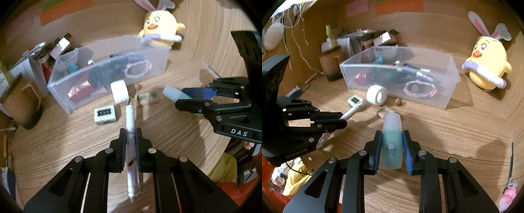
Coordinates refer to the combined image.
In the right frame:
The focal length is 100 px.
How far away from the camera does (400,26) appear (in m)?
0.31

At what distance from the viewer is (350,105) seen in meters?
0.20

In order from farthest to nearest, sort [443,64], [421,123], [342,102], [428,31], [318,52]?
[318,52] > [428,31] > [443,64] > [342,102] > [421,123]

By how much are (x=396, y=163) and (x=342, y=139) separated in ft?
0.36

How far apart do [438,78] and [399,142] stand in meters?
0.12

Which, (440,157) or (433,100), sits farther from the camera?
(433,100)

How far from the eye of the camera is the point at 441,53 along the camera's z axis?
0.23m

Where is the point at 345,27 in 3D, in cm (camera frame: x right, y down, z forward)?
(-25.3, -44.5, 37.7)

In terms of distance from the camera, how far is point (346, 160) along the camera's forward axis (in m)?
0.07

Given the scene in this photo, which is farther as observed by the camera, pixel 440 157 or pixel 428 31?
pixel 428 31

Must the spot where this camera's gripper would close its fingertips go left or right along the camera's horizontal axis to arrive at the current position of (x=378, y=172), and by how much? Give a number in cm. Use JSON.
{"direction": "left", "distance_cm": 1.9}

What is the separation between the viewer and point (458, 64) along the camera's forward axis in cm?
31.8

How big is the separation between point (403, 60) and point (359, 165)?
319mm

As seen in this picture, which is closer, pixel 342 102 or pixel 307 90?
pixel 342 102

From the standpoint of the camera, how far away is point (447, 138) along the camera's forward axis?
0.14 metres

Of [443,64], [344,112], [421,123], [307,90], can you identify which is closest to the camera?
[421,123]

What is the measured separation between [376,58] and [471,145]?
1.149 feet

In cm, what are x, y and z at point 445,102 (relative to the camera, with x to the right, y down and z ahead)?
(10.4, -1.3, 17.4)

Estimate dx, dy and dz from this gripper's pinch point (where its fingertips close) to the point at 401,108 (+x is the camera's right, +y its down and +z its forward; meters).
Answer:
(0.019, -0.037, 0.070)

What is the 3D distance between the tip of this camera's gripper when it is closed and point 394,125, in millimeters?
17

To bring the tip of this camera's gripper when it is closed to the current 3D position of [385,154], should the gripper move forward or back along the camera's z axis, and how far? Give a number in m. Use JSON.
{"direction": "back", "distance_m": 0.023}

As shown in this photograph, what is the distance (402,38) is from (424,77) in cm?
31.0

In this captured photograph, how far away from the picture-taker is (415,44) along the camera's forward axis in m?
0.35

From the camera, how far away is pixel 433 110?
0.618ft

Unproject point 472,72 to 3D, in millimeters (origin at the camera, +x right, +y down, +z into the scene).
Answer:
(236, -107, 209)

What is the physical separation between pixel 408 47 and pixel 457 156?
0.30 metres

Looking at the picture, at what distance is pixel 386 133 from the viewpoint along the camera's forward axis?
0.12m
